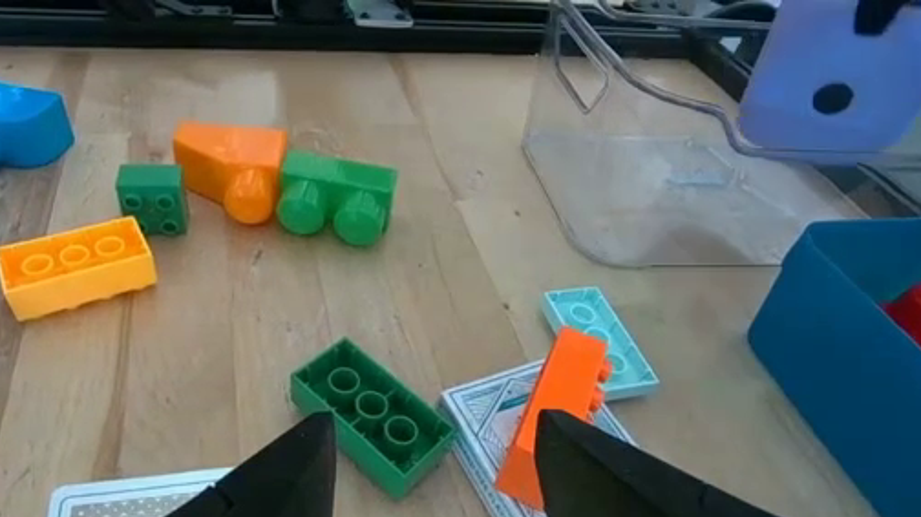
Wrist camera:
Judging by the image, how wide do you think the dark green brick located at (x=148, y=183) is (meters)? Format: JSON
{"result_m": 0.032}
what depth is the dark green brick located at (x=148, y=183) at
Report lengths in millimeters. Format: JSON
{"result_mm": 299}
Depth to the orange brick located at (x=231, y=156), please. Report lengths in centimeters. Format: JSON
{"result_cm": 32.5}
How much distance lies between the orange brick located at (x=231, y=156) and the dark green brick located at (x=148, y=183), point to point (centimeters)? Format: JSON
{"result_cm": 4.9}
